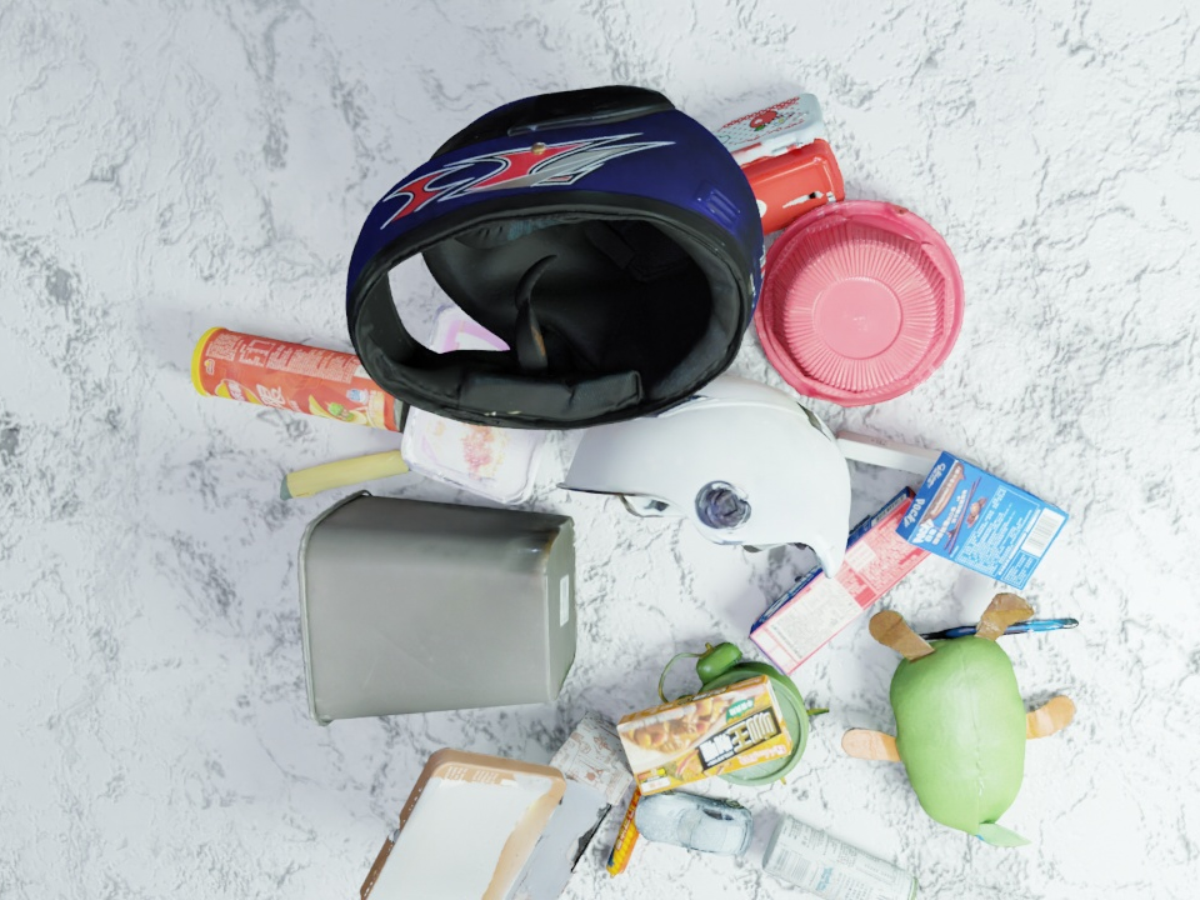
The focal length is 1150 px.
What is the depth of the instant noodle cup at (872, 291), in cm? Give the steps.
Opposite edges: (757, 304), (964, 304)
True size ~ 18.5 cm
Size in the image = 964 - 757 = 207 px
Depth = focal length * true size / size in the image = 1150 * 18.5 / 207 = 102.8 cm
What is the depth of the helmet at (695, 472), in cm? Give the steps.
Opposite edges: (573, 446), (849, 529)
True size ~ 25.2 cm
Size in the image = sqrt((849 - 573)**2 + (529 - 446)**2) = 288 px
Depth = focal length * true size / size in the image = 1150 * 25.2 / 288 = 100.6 cm
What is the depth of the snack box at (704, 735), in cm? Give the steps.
Opposite edges: (627, 760), (782, 713)
True size ~ 15.3 cm
Size in the image = sqrt((782 - 627)**2 + (760 - 713)**2) = 162 px
Depth = focal length * true size / size in the image = 1150 * 15.3 / 162 = 108.6 cm
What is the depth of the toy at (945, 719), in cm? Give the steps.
Opposite edges: (1002, 592), (1002, 847)
True size ~ 23.9 cm
Size in the image = 847 - 592 = 255 px
Depth = focal length * true size / size in the image = 1150 * 23.9 / 255 = 107.8 cm
